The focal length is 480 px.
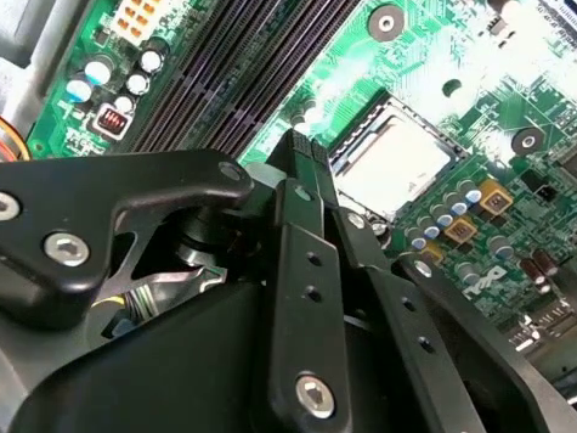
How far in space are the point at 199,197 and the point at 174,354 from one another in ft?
0.143

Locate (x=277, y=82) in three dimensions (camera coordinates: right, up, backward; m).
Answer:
(-0.004, 0.045, -0.160)

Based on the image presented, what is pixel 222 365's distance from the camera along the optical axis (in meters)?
0.071

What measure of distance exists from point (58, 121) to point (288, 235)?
0.116 metres

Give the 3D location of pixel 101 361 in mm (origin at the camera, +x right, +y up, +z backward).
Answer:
(-24, -19, -62)

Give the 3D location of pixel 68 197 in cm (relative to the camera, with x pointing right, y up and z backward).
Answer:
(-3.7, 0.3, -7.9)

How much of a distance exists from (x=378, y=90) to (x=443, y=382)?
0.114m

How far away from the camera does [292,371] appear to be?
0.220ft

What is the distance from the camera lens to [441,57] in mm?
164

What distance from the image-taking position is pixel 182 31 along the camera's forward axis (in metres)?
0.153

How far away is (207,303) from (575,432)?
0.074 meters

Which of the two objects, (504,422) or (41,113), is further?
(41,113)

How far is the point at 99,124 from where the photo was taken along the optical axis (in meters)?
0.163

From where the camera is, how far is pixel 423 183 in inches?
7.35

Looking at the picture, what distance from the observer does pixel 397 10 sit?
0.154 m

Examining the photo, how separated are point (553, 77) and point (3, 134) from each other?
0.198 metres

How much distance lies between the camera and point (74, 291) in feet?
0.217

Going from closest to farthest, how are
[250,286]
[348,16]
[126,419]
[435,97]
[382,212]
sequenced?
[126,419] → [250,286] → [348,16] → [435,97] → [382,212]

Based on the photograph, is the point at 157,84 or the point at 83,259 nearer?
the point at 83,259

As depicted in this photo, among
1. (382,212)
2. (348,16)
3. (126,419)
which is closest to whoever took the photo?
(126,419)

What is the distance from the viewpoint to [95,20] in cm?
14.9

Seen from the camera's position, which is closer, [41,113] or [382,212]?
[41,113]

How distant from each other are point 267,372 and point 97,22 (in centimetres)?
13.2
